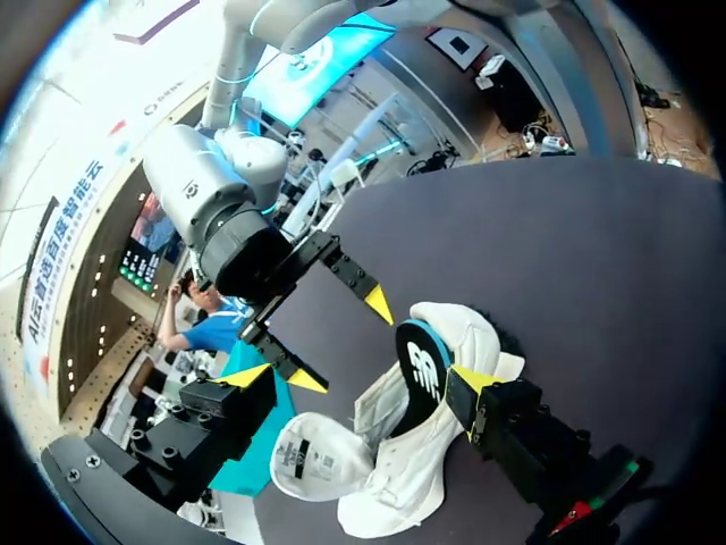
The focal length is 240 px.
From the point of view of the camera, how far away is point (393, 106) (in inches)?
88.95

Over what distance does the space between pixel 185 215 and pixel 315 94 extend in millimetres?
1374

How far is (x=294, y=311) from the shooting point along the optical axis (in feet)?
2.57

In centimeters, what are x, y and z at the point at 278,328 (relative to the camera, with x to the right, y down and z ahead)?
(-30.4, 18.6, 83.3)

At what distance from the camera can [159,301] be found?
17.901ft

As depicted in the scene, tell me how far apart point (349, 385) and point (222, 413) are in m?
0.35

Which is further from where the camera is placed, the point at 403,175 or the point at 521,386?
the point at 403,175

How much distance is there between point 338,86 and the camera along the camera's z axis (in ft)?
9.29

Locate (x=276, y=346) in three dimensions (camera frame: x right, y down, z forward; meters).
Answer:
(-0.080, 0.064, 0.209)

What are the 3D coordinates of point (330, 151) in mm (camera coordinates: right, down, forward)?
(-615, -2543, 4337)

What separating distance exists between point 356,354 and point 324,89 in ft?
4.73

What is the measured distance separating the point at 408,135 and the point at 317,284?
108.65 inches

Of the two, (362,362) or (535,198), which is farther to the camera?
(362,362)

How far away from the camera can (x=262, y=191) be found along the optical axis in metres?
0.30

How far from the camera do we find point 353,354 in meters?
0.42

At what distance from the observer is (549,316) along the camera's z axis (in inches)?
7.36

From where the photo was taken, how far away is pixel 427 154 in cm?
259.7

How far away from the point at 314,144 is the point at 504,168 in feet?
15.91

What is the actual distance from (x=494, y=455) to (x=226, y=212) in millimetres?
251

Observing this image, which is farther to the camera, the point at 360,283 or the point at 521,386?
the point at 360,283

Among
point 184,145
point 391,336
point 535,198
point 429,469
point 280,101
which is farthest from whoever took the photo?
point 280,101

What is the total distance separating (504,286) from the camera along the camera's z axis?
9.87 inches

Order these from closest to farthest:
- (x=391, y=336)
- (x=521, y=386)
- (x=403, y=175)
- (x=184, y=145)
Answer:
(x=521, y=386) → (x=184, y=145) → (x=391, y=336) → (x=403, y=175)
